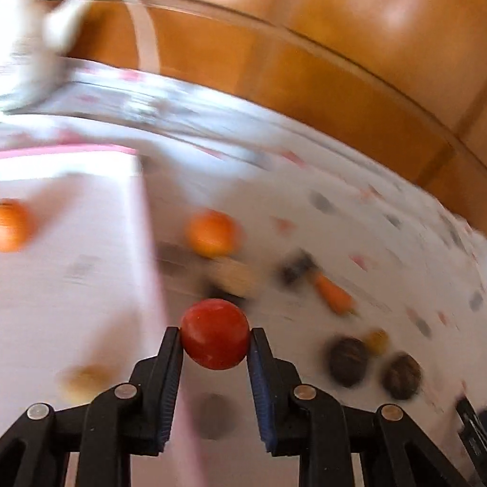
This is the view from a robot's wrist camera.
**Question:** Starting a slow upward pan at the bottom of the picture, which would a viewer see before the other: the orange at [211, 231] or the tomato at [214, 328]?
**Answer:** The tomato

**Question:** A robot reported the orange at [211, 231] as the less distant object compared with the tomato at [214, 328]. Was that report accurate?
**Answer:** No

